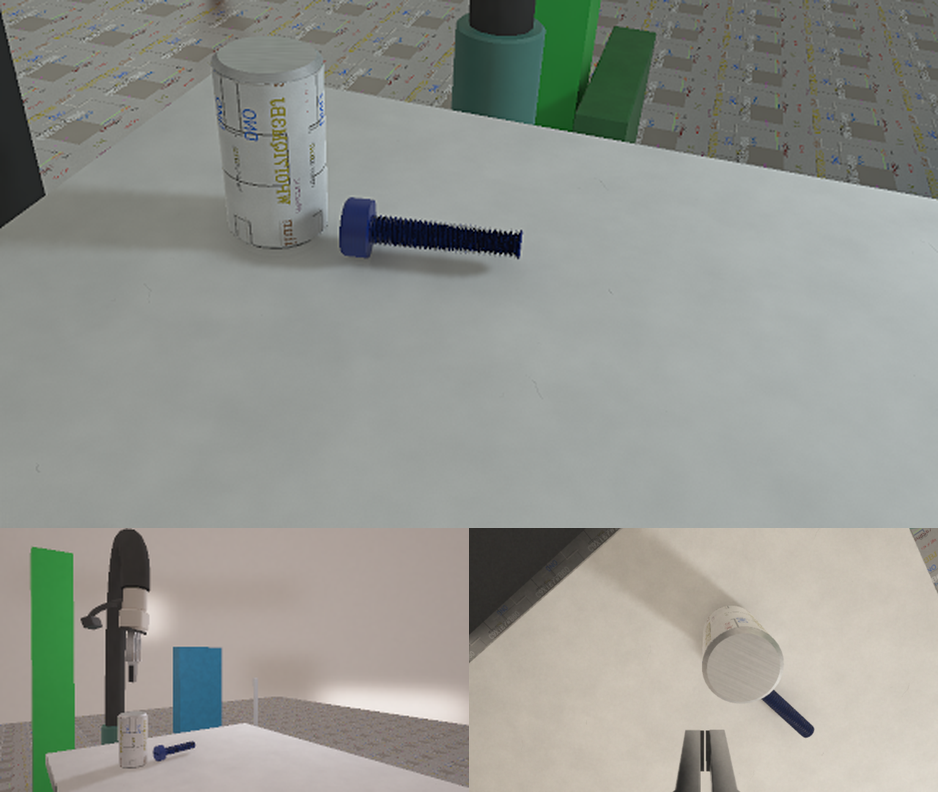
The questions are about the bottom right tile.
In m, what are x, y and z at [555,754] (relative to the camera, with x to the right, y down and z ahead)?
(-0.214, 0.136, 0.391)

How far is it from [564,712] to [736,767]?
0.833 feet

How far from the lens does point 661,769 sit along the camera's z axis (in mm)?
399

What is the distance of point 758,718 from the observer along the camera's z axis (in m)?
0.369

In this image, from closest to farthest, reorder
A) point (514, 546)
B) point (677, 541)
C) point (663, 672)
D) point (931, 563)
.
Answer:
point (677, 541)
point (663, 672)
point (514, 546)
point (931, 563)

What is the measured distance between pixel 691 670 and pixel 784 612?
134 mm

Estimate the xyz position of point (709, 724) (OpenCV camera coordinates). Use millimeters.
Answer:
(9, 89, 373)

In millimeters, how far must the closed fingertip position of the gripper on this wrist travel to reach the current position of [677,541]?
231

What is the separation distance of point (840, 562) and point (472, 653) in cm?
126.2

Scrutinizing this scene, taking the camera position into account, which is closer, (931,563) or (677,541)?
(677,541)

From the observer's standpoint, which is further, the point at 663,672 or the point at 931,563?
the point at 931,563

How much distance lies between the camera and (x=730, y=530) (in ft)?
0.956

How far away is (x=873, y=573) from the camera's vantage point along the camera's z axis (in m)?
0.305

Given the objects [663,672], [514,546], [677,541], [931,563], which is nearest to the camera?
[677,541]

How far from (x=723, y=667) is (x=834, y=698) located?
0.218 m

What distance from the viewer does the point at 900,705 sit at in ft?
1.182

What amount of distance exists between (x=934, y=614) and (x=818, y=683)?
153 millimetres

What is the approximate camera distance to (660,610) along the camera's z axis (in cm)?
32.1

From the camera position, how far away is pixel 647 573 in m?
0.307

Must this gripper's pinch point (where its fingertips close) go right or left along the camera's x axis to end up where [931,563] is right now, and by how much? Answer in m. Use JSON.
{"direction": "right", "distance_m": 0.764}

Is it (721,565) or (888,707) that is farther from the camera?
(888,707)

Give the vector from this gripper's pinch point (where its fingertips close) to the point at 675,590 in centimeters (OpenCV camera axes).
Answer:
(-3.3, -12.4, 16.8)

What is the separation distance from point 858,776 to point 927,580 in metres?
0.278

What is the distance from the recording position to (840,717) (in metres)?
0.367

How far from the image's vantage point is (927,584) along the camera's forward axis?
0.308 m

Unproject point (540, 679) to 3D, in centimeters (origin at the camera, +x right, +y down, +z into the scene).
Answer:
(-21.2, 2.5, 35.2)
